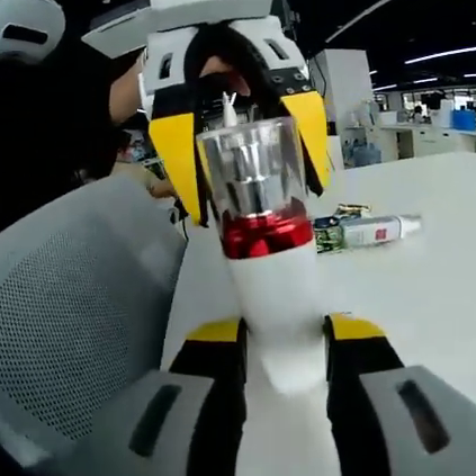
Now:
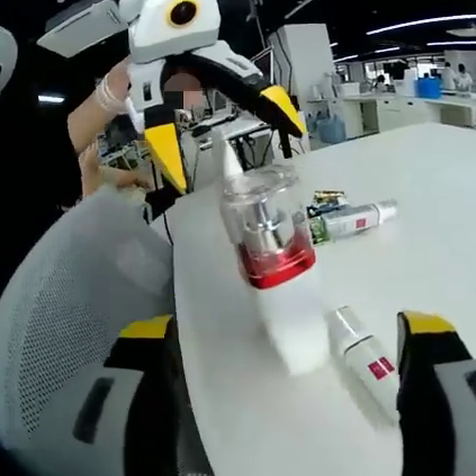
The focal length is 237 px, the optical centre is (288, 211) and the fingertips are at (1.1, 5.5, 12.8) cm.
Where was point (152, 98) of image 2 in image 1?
[170, 76]
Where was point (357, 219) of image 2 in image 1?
[377, 229]
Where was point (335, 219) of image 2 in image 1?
[354, 227]
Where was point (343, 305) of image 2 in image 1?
[347, 311]
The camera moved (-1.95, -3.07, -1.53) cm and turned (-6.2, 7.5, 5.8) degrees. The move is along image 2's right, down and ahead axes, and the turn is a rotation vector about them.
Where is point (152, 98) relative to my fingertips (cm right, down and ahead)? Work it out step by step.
In image 1: (170, 76)
Lens distortion: too large to triangulate
Depth ≈ 14.2 cm
Right of the camera ≈ -10.2 cm
Down from the camera ≈ -8.5 cm
From the fingertips = (right, down, depth) − fingertips = (-10.2, -8.5, 14.2) − (1.1, 5.5, 12.8) = (-11.3, -14.0, 1.4) cm
Is that point where the fingertips would close? no
